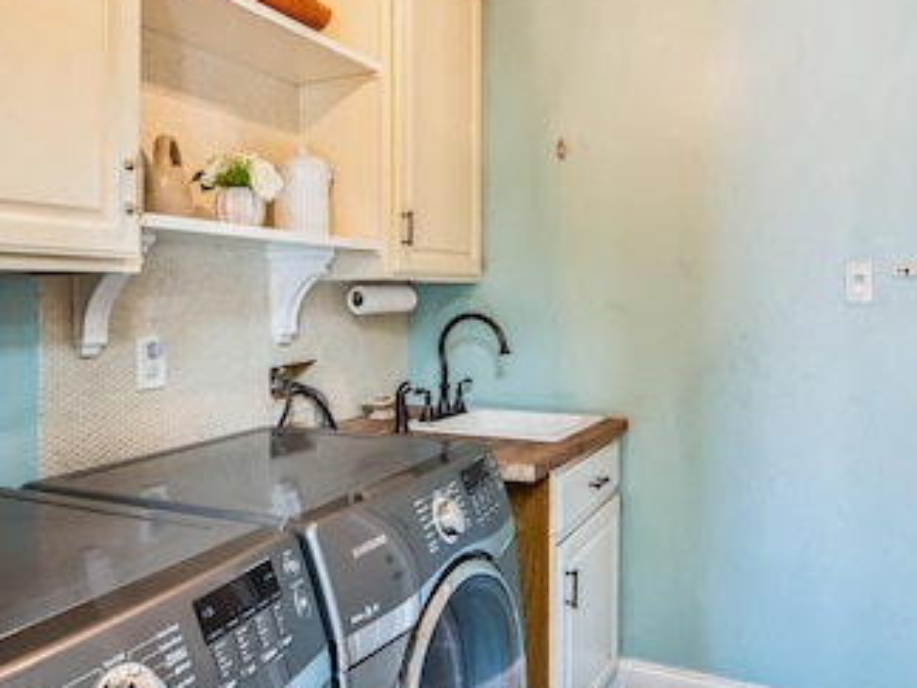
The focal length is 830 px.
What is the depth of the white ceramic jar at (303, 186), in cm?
214.1
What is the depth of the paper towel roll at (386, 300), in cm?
257.4
